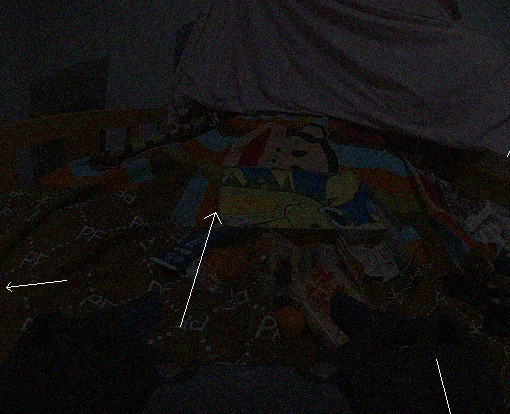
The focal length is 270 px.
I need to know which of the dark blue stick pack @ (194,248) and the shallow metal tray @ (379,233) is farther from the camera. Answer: the shallow metal tray
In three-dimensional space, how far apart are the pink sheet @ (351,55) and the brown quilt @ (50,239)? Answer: roughly 95.9 centimetres
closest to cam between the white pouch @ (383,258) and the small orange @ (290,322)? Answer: the small orange
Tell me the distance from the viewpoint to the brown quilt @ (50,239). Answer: roughly 23.6 centimetres
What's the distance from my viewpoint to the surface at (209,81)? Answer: roughly 91.3 centimetres
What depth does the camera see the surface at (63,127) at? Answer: roughly 44.2 centimetres
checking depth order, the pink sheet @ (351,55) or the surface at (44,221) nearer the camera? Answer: the surface at (44,221)
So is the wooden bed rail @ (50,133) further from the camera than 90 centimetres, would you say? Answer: no
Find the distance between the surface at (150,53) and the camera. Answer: roughly 116.0 centimetres
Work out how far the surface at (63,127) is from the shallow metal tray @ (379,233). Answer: roughly 67.7 centimetres
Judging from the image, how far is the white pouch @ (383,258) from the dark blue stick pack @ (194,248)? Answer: roughly 29.8 centimetres
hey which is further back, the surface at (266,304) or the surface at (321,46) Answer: the surface at (321,46)
